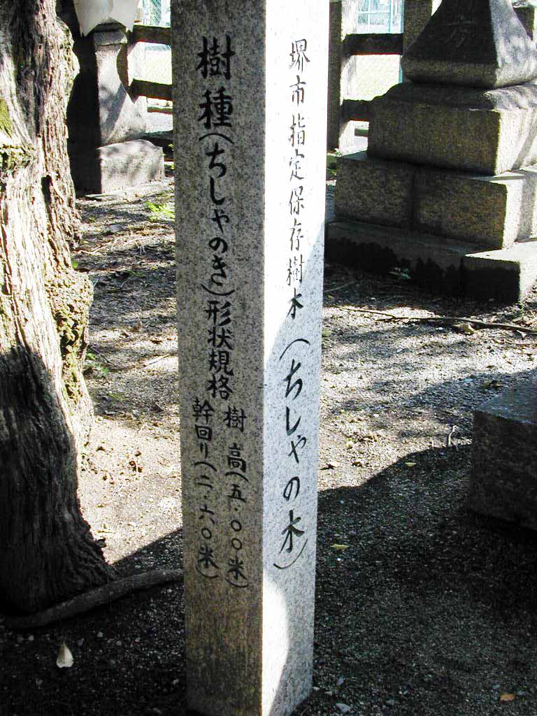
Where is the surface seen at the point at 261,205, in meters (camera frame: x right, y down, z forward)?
(-0.02, -0.38, 2.17)

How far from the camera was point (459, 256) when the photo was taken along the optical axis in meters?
6.21

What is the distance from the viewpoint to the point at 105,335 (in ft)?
18.6

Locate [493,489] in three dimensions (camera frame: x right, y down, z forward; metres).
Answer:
(0.97, 0.56, 3.74)

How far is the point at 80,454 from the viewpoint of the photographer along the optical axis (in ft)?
13.4

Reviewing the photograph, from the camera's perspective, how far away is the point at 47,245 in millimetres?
3859

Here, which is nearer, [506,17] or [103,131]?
[506,17]

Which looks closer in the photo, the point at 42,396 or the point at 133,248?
the point at 42,396

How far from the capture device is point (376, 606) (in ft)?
10.7

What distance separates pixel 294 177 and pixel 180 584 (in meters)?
1.77

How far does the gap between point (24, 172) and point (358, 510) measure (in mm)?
2008

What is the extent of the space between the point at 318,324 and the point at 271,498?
521 millimetres

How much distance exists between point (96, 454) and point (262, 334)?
2.18 m

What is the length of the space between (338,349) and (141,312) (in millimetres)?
1455

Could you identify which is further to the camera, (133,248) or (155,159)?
(155,159)

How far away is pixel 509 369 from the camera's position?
522 centimetres

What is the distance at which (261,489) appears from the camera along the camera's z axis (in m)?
2.40

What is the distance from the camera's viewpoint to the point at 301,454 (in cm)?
257

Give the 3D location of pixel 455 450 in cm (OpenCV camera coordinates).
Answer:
(94, 46, 438)

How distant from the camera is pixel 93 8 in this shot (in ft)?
7.61

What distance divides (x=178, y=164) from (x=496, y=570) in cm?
214

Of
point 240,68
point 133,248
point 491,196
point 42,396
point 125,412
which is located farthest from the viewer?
point 133,248

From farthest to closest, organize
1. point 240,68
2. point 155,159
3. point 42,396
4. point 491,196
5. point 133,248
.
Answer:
point 155,159 → point 133,248 → point 491,196 → point 42,396 → point 240,68
